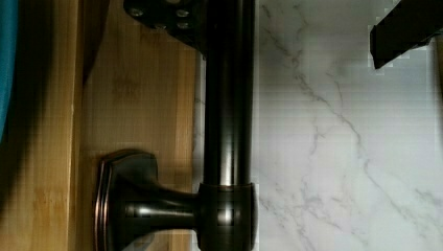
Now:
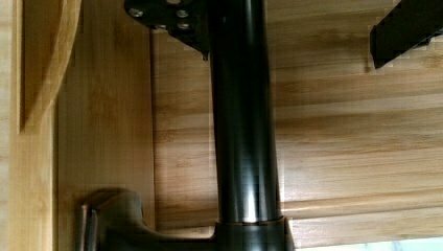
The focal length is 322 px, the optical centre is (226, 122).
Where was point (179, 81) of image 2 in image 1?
out of view
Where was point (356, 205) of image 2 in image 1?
out of view
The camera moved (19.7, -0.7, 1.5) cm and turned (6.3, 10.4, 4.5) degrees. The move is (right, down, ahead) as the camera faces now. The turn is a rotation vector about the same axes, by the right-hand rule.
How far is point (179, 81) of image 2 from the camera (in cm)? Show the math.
In image 1: out of view, so can't triangulate
Depth by eye ≈ 18.7 cm
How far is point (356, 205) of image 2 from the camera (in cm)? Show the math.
In image 1: out of view, so can't triangulate
Depth by eye ≈ 17.9 cm
